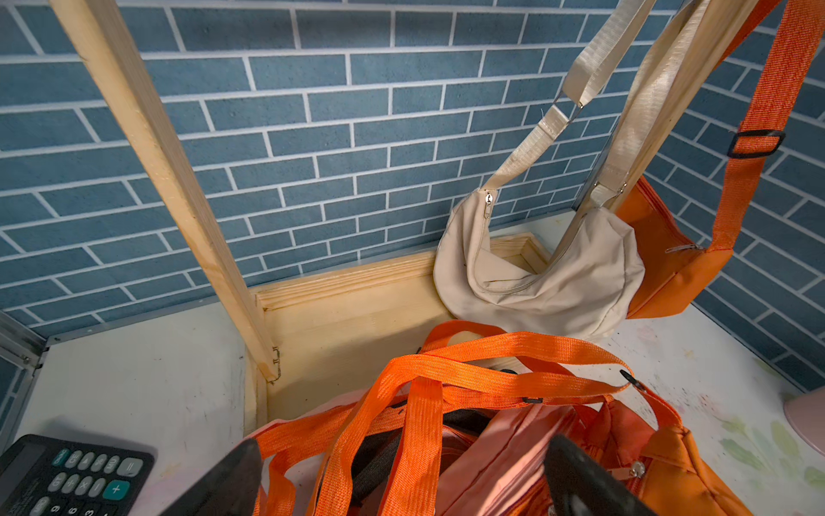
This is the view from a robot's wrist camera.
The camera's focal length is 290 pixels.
Distance from the end of the fingers to the strap at <597, 61>, please. I need it in metres. 0.402 m
how far ahead along the gripper direction is the orange bag at <683, 265>
I need it in metres. 0.241 m
If the gripper were to line up with the orange bag at <683, 265>, would it shift left or right? right
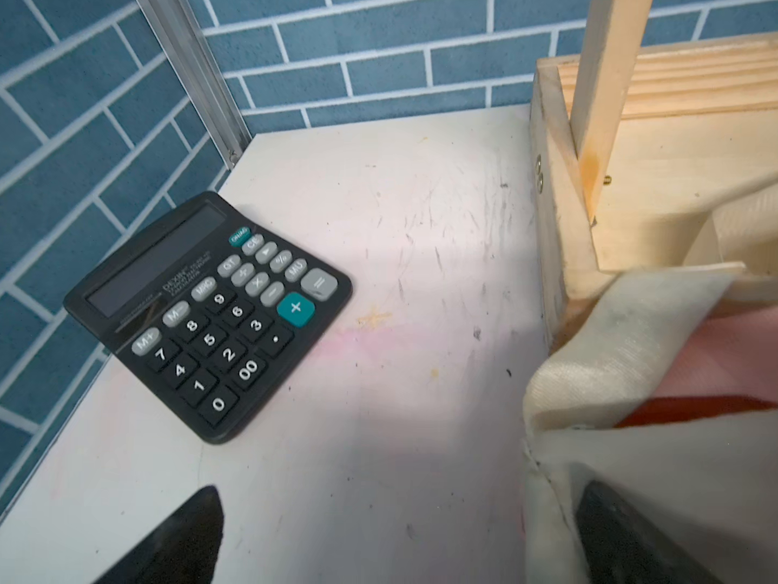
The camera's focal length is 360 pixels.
Distance from the end of the fingers to the black calculator at <209, 303>, please. I need it in metres. 0.180 m
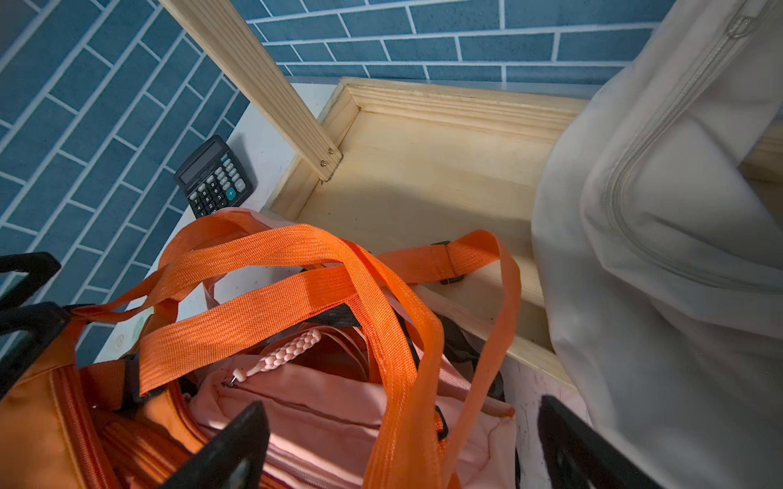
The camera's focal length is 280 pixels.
Distance from the end of the fingers to the zip at <613, 209>, please. I need it in metres. 0.216 m
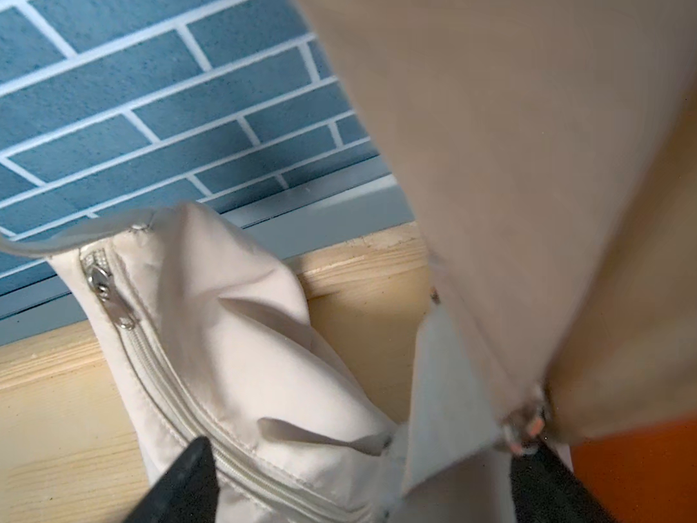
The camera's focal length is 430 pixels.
Distance from the end of the fingers to the zip at <188, 420>, please. I need it in metres. 0.172 m
